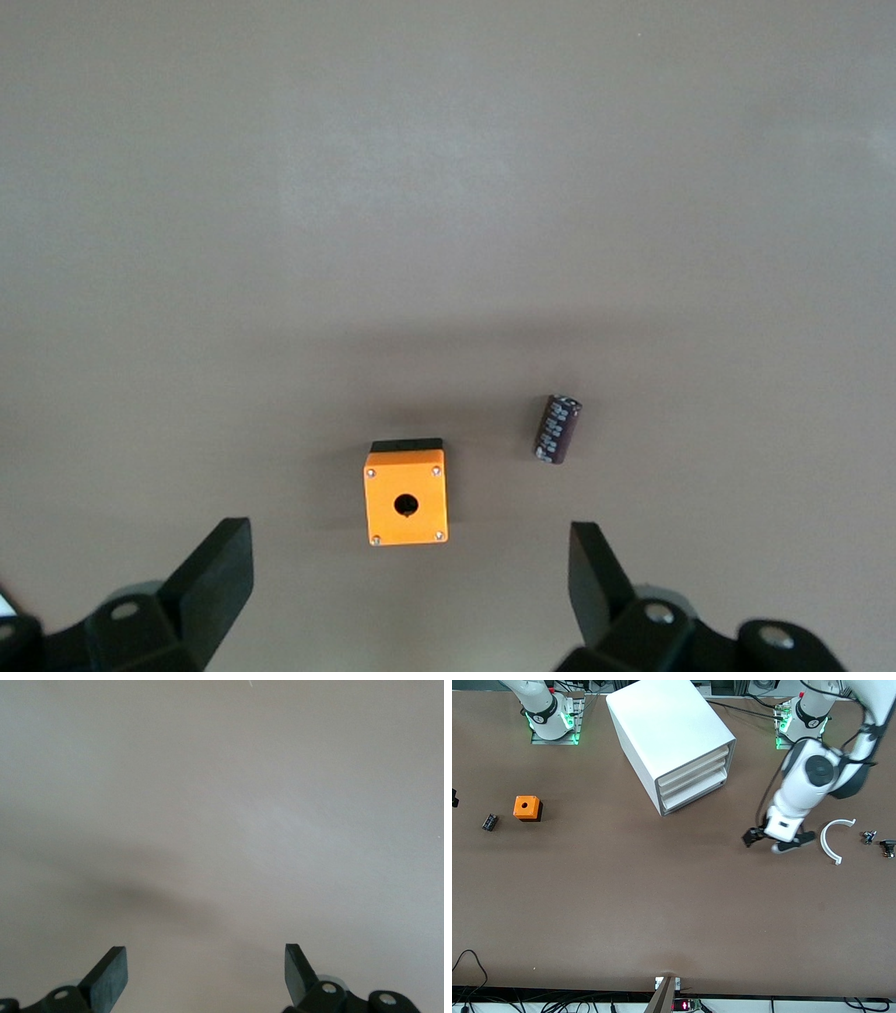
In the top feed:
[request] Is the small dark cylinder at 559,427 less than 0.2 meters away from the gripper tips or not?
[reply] No
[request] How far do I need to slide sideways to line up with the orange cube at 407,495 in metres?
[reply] 0.028 meters left
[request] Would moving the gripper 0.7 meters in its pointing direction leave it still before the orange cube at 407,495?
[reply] No
